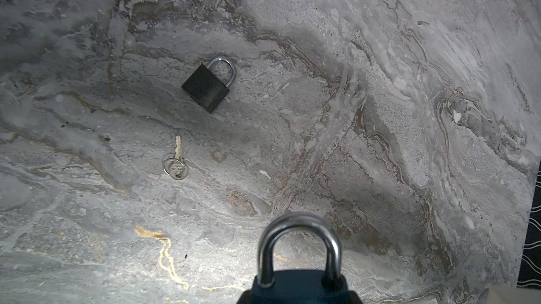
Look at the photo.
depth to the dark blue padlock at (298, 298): 0.08 m
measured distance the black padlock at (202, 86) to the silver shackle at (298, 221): 0.18 m
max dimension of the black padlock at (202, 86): 0.05 m
